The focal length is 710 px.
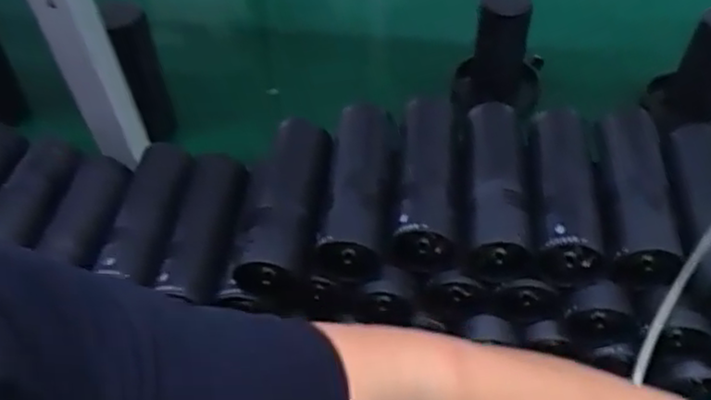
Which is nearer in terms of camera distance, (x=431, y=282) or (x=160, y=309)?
(x=160, y=309)

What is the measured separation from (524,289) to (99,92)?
0.449m

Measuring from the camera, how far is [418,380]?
378 mm

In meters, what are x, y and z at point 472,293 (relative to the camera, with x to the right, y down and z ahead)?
(0.097, 0.077, 0.591)

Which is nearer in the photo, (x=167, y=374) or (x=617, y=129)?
(x=167, y=374)

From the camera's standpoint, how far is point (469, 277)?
58.7 cm

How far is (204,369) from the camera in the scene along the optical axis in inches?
13.16

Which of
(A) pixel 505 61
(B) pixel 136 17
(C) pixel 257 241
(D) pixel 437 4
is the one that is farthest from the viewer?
(D) pixel 437 4

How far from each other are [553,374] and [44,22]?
1.704 feet

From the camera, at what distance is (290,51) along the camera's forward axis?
946mm

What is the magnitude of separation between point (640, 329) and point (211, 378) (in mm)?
387

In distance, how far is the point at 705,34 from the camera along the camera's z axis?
0.758 metres

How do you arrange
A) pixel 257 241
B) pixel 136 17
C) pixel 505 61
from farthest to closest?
pixel 505 61 → pixel 136 17 → pixel 257 241

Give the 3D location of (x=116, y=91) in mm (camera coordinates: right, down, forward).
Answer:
(-239, -108, 709)

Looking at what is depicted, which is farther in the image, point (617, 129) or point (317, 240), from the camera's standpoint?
point (617, 129)

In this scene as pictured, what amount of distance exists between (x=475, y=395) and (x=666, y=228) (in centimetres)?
25.6

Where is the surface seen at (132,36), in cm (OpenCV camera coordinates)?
(-23.0, -16.9, 73.6)

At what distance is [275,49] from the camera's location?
95.1 centimetres

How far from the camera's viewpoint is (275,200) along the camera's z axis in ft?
1.913

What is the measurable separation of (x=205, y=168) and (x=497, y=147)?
0.920ft

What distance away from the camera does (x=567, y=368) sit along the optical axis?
1.342 ft

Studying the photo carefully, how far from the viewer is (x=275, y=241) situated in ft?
1.877

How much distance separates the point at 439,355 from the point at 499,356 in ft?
0.115
